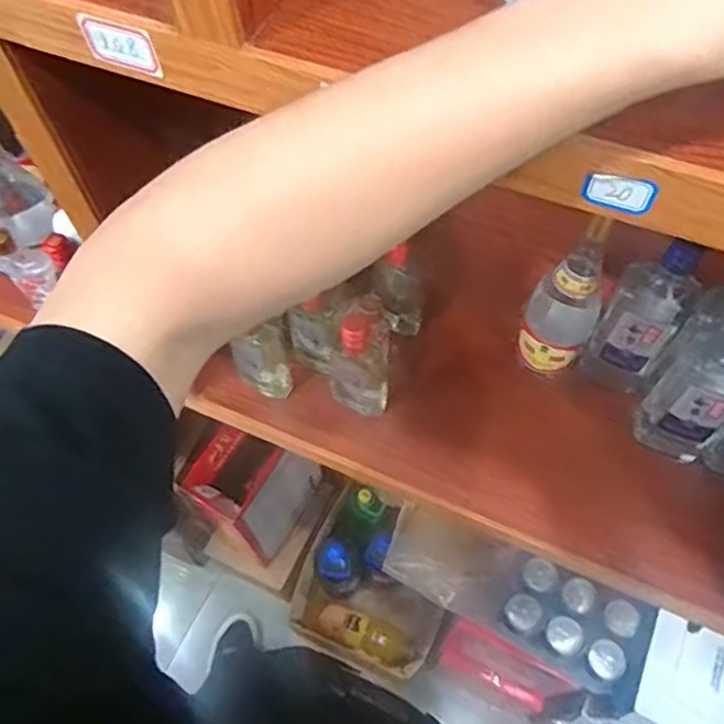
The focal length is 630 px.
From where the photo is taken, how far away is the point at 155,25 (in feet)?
0.98

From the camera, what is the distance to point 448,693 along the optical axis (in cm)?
145.8

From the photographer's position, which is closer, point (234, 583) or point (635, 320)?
point (635, 320)

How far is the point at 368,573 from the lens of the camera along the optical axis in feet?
4.92

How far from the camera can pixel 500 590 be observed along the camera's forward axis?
1.01 metres

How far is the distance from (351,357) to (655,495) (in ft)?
1.24

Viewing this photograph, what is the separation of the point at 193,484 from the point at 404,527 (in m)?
0.42

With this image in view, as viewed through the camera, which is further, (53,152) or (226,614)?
(226,614)

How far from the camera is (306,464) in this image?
1494 millimetres

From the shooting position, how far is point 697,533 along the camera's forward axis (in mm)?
678

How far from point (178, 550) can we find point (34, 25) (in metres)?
1.42

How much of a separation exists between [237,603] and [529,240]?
49.00 inches

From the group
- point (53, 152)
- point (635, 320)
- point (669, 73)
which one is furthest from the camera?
point (635, 320)

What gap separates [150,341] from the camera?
25.0 cm

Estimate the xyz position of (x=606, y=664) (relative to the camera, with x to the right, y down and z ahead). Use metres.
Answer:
(0.367, 0.452, 0.939)

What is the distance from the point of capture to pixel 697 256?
553 millimetres

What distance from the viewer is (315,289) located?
0.27 meters

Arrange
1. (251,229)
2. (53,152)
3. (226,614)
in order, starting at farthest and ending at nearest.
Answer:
(226,614)
(53,152)
(251,229)

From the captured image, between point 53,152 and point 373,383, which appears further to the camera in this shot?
point 373,383

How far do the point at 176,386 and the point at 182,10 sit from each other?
0.17m

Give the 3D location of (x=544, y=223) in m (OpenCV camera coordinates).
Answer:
(0.212, -0.161, 0.731)

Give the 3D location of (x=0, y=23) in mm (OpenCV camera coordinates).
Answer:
(-196, -184, 340)

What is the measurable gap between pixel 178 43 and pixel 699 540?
682 mm
